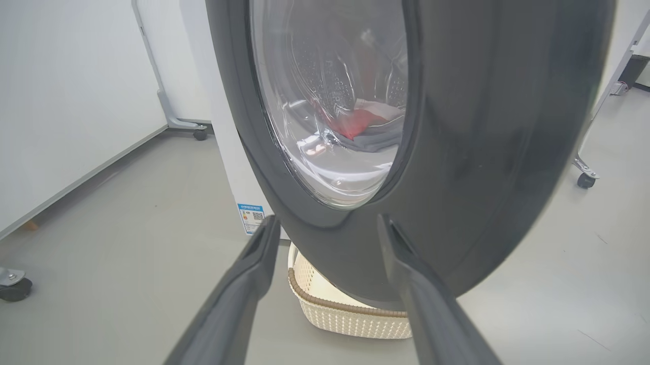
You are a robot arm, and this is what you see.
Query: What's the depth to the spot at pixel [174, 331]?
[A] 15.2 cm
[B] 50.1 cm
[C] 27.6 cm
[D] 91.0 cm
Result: B
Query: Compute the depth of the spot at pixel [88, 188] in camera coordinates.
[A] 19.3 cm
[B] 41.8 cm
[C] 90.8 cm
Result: C
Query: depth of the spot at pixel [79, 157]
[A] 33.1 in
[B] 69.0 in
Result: A
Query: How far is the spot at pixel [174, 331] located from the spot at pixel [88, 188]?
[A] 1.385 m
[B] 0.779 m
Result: B
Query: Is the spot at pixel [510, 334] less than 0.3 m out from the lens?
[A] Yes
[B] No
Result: B
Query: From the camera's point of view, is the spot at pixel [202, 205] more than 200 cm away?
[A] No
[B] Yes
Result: A
